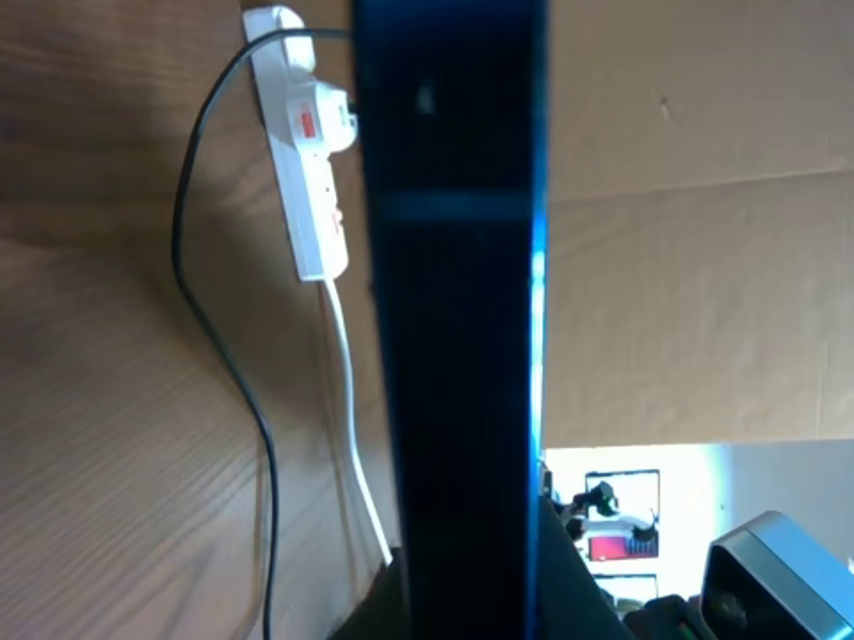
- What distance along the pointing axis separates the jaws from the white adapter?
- The forward distance from the fingertips along the approach axis to the white adapter is 374 mm.
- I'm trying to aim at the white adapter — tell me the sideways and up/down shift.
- The alignment correction needed for the white adapter in the gripper's own frame is 139 mm left and 20 mm up.
